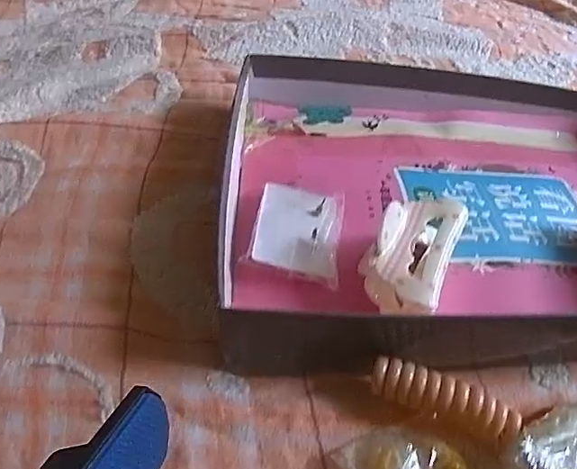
**Question:** Say which is nearer to the lens: the white hair clip located at (x=411, y=249) or the surface at (x=17, y=77). Return JSON.
**Answer:** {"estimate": "white hair clip located at (x=411, y=249)"}

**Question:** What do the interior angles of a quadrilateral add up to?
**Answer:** They add up to 360 degrees.

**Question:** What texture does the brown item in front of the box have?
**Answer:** Ridged, like a coil.

**Question:** Tell me the distance between the camera and the surface at (x=22, y=156). (in inches) Round it. Return JSON.
**Answer:** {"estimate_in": 13}

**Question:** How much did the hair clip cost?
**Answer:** Can't tell from the photo.

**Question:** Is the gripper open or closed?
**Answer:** I can't tell, because only one blue finger or part of it is visible at the edge.

